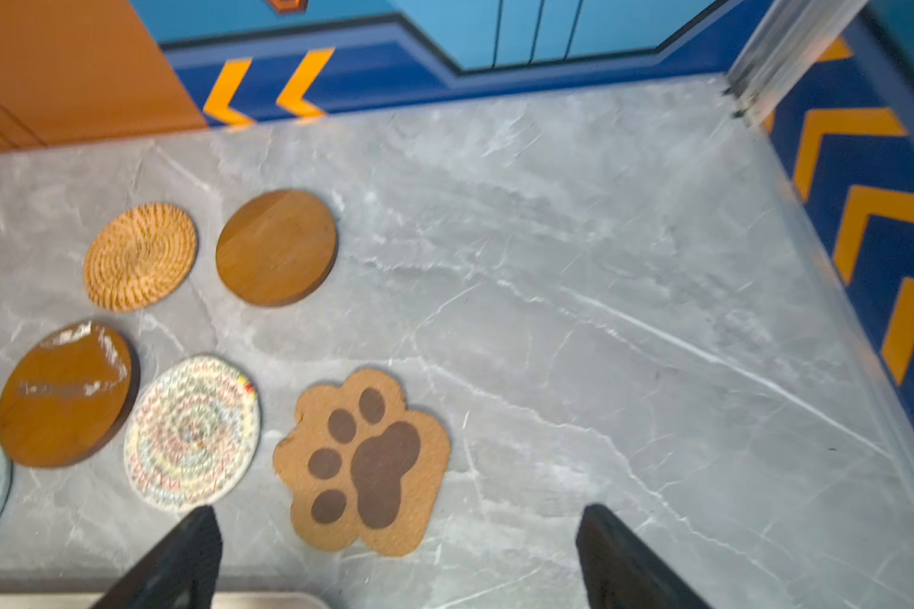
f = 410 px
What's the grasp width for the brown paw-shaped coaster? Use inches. About 4.6 in, judging by the image.
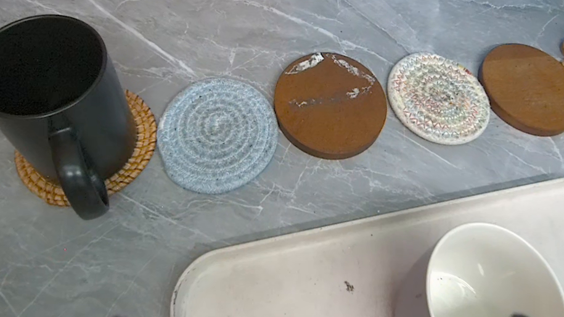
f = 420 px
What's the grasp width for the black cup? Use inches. About 3.2 in, judging by the image.
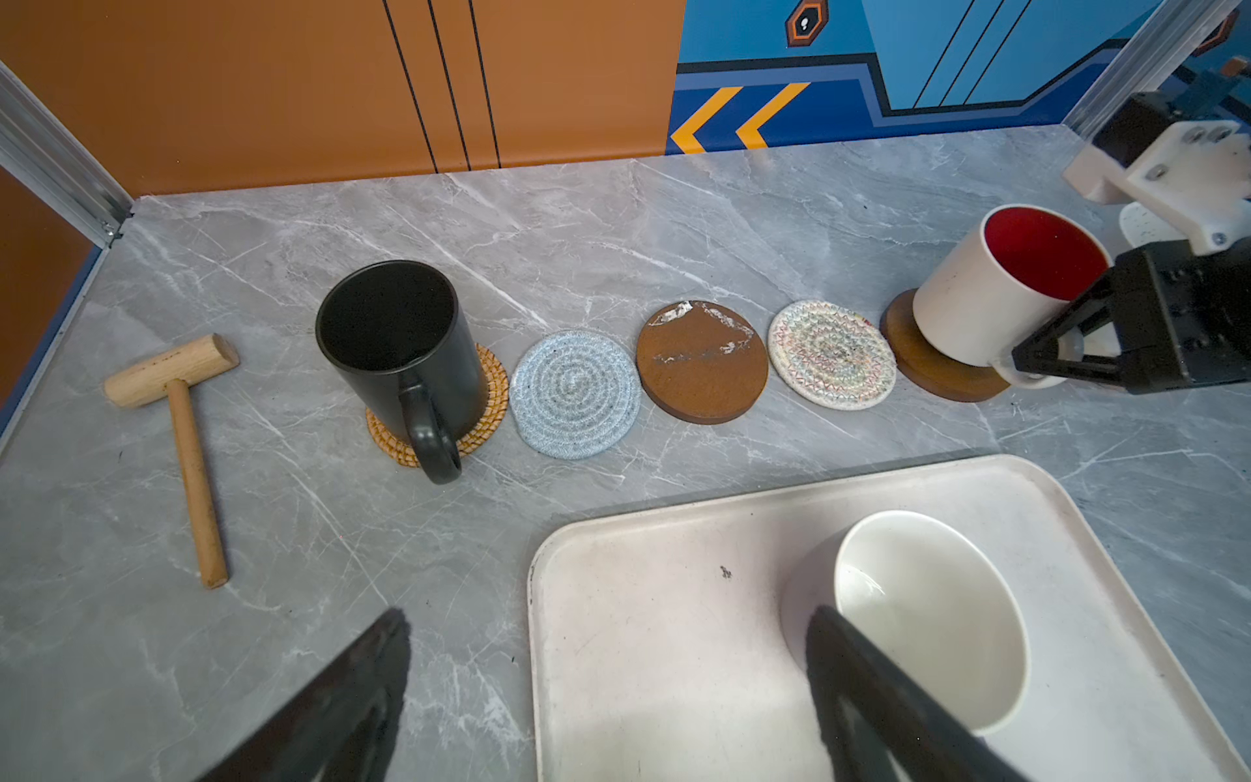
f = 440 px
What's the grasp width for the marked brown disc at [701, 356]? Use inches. About 4.2 in, judging by the image.
